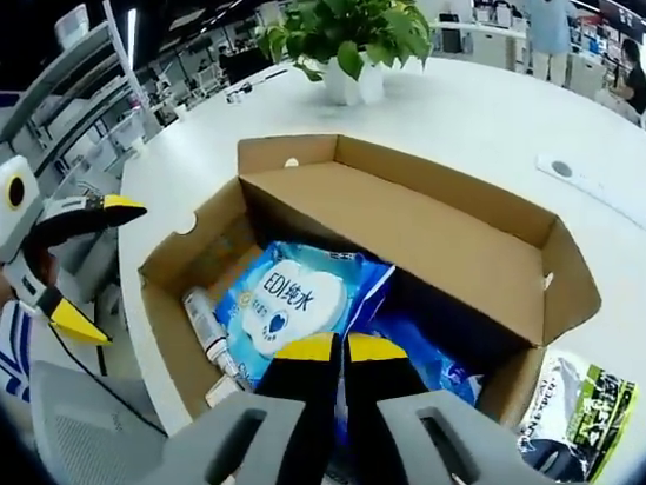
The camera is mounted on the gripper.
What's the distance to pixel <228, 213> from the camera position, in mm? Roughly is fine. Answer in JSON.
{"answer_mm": 257}
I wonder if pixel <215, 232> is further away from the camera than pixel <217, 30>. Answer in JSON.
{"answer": false}
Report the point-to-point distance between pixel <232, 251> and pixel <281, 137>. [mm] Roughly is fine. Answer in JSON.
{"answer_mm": 146}
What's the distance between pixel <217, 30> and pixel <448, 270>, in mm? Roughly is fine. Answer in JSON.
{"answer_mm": 6848}
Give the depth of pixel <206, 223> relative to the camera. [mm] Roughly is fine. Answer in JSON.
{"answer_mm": 242}
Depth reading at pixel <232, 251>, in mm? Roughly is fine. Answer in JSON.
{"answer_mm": 282}
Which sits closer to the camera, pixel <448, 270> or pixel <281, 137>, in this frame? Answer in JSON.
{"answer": "pixel <448, 270>"}
